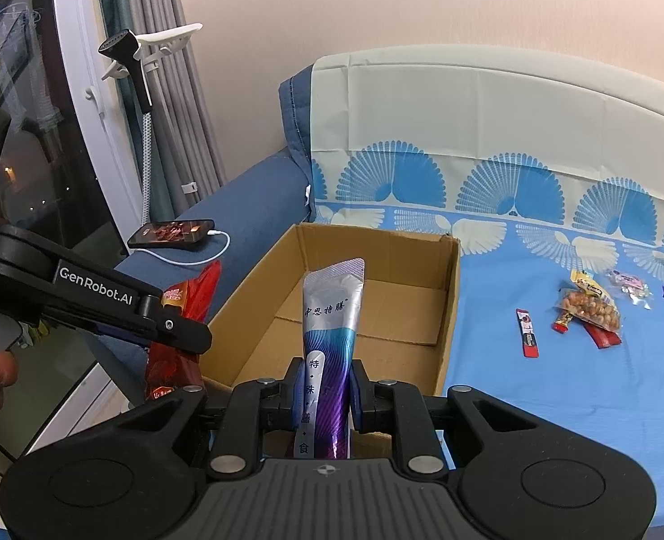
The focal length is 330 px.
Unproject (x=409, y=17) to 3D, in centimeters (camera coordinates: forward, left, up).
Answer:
(69.4, -20.8, 67.7)

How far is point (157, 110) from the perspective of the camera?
77.7cm

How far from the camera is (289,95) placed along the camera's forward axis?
77.6cm

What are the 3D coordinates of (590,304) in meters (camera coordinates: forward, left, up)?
(0.451, -0.446, -0.053)

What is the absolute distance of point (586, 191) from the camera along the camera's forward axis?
60.8 cm

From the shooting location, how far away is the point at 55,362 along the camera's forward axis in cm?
94.8

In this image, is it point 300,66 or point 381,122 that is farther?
point 300,66

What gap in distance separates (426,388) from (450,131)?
57.3cm

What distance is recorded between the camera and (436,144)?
2.345 feet

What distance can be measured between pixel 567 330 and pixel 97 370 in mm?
1408

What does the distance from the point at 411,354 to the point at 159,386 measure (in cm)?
35.0

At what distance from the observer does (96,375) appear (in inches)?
38.78

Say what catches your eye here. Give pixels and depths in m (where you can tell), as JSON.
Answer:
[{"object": "thin red stick pack", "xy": [526, 333], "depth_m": 0.468}, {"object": "silver-and-purple pouch", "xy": [331, 328], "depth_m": 0.146}, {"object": "clear-wrapped candy", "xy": [630, 283]}]

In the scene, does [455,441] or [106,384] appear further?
[106,384]

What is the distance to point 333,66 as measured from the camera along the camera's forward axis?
2.375 ft

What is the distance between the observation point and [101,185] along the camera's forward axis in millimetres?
986

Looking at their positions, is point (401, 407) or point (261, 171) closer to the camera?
point (401, 407)

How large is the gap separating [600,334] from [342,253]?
1.578ft
